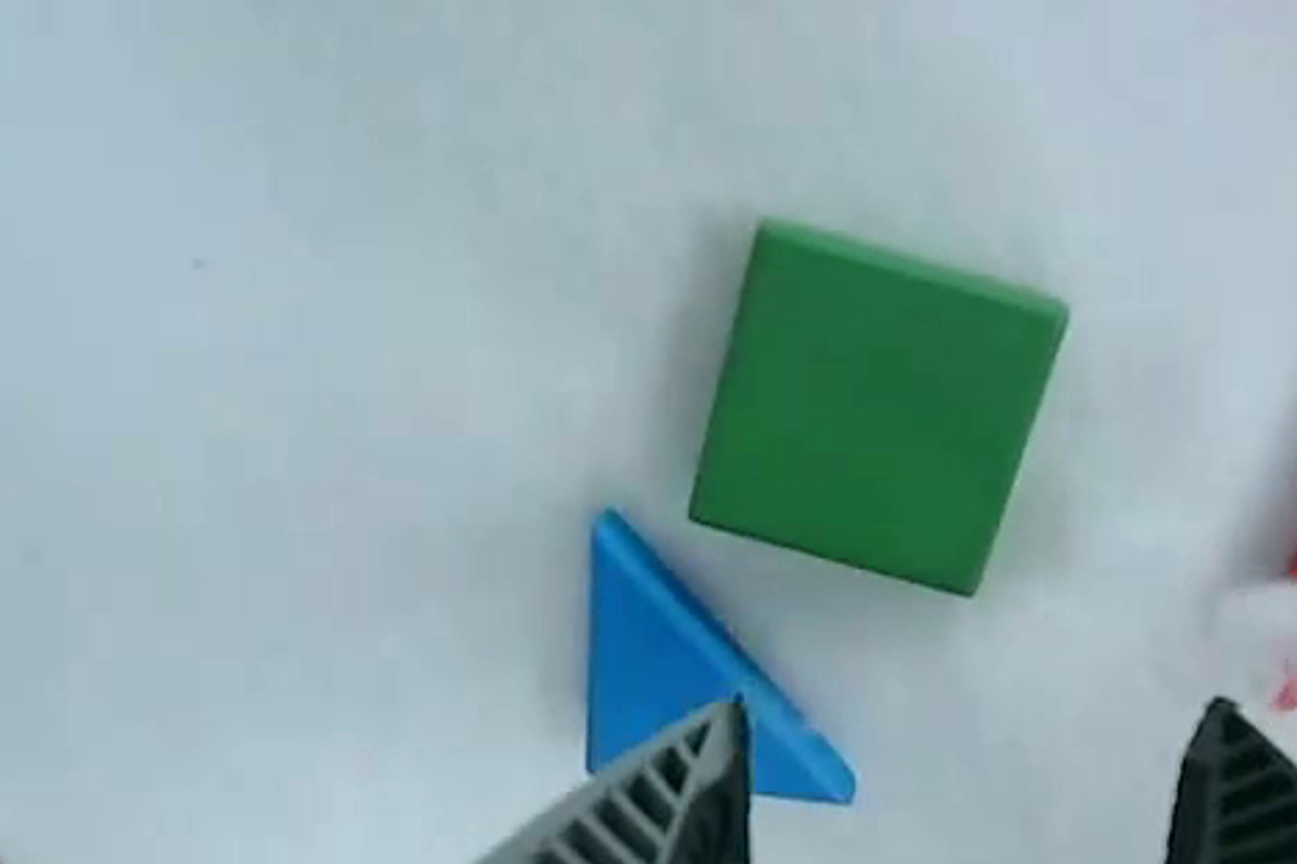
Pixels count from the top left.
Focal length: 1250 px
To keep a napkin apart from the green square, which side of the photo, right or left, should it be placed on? left
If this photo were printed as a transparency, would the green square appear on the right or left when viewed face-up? right
